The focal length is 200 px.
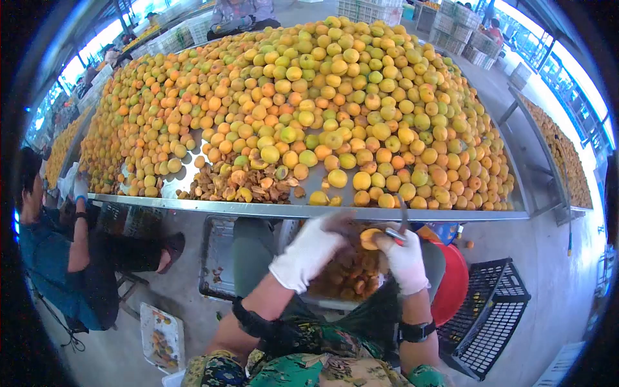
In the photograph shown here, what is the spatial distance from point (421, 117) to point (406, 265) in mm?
402

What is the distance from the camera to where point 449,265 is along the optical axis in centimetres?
62.2

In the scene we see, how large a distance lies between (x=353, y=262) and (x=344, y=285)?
0.088 metres

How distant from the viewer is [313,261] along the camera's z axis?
0.266 meters

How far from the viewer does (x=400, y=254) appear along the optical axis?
0.941ft

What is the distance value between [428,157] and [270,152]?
401mm

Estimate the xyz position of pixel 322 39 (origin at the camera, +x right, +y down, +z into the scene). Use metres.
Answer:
(0.012, -0.469, 0.436)

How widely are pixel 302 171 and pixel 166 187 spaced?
16.44 inches

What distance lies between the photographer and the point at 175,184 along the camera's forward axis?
47.3 cm

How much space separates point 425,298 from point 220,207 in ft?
1.434

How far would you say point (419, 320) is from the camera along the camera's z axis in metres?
0.256

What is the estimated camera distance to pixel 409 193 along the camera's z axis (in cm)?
43.2

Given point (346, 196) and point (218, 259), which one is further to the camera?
point (218, 259)

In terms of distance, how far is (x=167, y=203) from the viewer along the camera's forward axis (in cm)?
40.0

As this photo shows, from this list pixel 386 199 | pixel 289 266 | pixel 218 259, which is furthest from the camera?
pixel 218 259

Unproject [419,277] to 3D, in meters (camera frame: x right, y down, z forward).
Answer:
(0.164, 0.125, 0.275)

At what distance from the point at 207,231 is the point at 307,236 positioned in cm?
71.1

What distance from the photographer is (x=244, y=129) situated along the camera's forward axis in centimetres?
49.5

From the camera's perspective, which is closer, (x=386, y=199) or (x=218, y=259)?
(x=386, y=199)

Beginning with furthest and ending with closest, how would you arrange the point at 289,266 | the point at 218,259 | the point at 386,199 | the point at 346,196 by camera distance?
the point at 218,259, the point at 346,196, the point at 386,199, the point at 289,266

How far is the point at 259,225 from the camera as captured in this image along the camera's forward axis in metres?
0.465

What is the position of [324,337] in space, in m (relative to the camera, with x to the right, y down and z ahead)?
(0.013, 0.278, 0.331)
